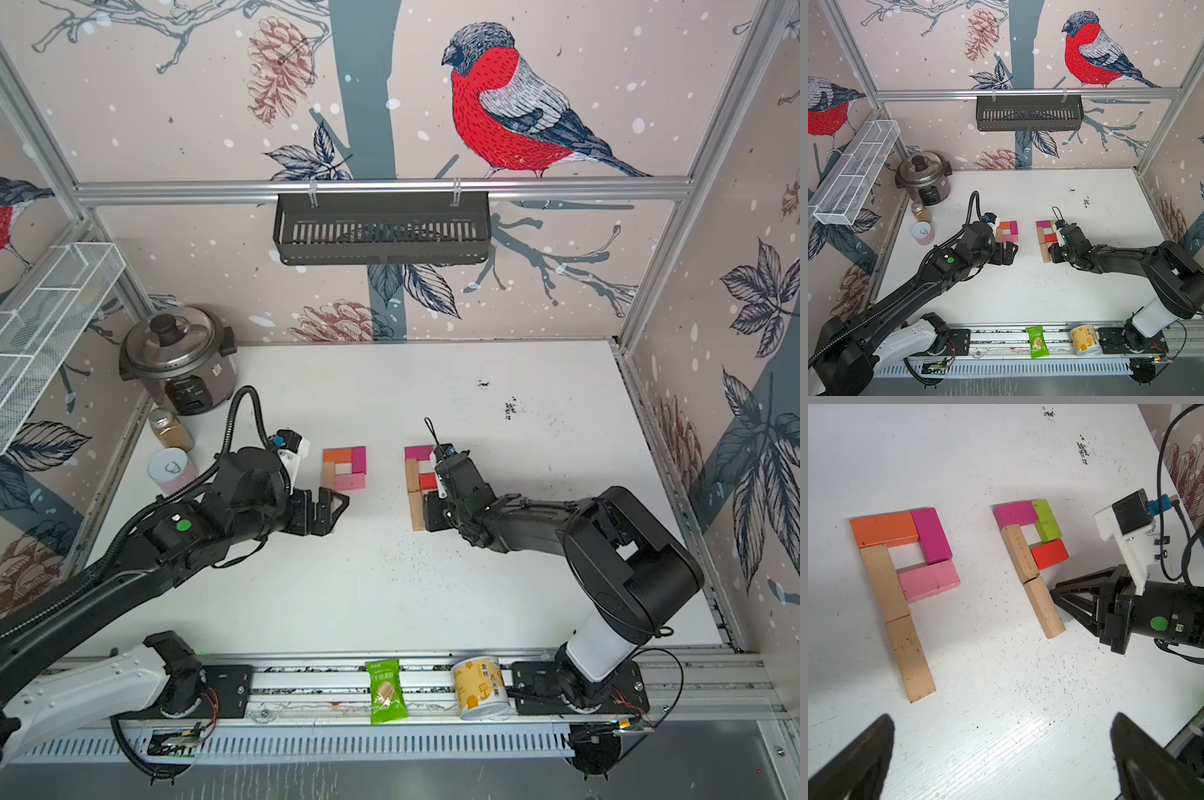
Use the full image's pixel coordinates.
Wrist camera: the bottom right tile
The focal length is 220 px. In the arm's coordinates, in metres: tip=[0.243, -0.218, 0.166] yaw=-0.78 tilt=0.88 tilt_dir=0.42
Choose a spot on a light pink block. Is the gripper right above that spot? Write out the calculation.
Light pink block: pixel (930, 582)
Where the gripper would land: (940, 697)
Error right in the picture ≈ -0.022 m
Error up in the picture ≈ 0.109 m
Picture right, in the arm's axes = (cos(yaw), sin(yaw)) = (cos(-0.78), sin(-0.78)) = (0.711, -0.703)
Picture up, in the arm's axes = (-sin(yaw), cos(yaw)) = (0.703, 0.711)
Move = error right * picture right + error up * picture up = -0.022 * (0.711, -0.703) + 0.109 * (0.703, 0.711) = (0.061, 0.093) m
Target = tip + move = (0.243, -0.218) + (0.061, 0.093) = (0.304, -0.125) m
Distance to move = sqrt(0.061^2 + 0.093^2) = 0.111 m
Lined up (within 0.02 m)? 0.111 >= 0.02, so no
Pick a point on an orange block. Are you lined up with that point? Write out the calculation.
Orange block: pixel (883, 533)
Where the gripper would land: (940, 697)
Error right in the picture ≈ -0.075 m
Error up in the picture ≈ 0.152 m
Picture right, in the arm's axes = (cos(yaw), sin(yaw)) = (cos(-0.78), sin(-0.78)) = (0.711, -0.703)
Picture up, in the arm's axes = (-sin(yaw), cos(yaw)) = (0.703, 0.711)
Move = error right * picture right + error up * picture up = -0.075 * (0.711, -0.703) + 0.152 * (0.703, 0.711) = (0.054, 0.161) m
Target = tip + move = (0.243, -0.218) + (0.054, 0.161) = (0.297, -0.057) m
Distance to move = sqrt(0.054^2 + 0.161^2) = 0.170 m
Lined up (within 0.02 m)? 0.170 >= 0.02, so no
